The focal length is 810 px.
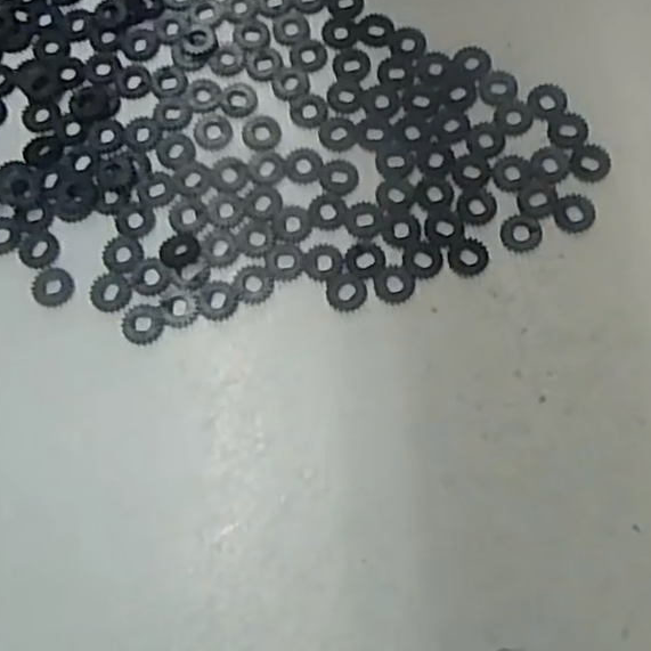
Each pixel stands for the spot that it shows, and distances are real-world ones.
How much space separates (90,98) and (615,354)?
15.9 centimetres

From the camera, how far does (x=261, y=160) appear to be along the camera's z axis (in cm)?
22.3

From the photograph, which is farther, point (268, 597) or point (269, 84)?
point (269, 84)

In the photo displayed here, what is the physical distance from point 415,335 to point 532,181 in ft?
0.174

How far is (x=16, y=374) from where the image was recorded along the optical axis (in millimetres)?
210

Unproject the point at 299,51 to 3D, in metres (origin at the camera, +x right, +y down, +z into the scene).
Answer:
(-0.008, -0.079, 0.232)

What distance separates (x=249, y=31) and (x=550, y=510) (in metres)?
0.156

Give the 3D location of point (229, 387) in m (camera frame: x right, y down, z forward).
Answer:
(-0.024, 0.016, 0.207)

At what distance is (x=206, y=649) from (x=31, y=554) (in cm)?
4.9

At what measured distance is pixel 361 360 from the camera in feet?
0.685

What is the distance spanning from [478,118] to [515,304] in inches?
2.16

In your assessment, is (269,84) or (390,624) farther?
(269,84)

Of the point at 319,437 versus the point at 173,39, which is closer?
the point at 319,437

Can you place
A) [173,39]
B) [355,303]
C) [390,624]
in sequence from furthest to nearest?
[173,39] → [355,303] → [390,624]

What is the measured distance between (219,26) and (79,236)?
0.074 meters

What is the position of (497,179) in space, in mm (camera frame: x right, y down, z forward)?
(47, -40, 219)

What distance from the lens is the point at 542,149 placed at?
0.715ft

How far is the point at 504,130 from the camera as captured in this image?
222mm

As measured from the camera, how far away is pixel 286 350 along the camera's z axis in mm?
210

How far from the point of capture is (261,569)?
7.70 inches

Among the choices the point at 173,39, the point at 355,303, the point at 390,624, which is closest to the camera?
the point at 390,624

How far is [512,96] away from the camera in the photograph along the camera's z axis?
0.733 feet

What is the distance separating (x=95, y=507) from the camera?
202mm
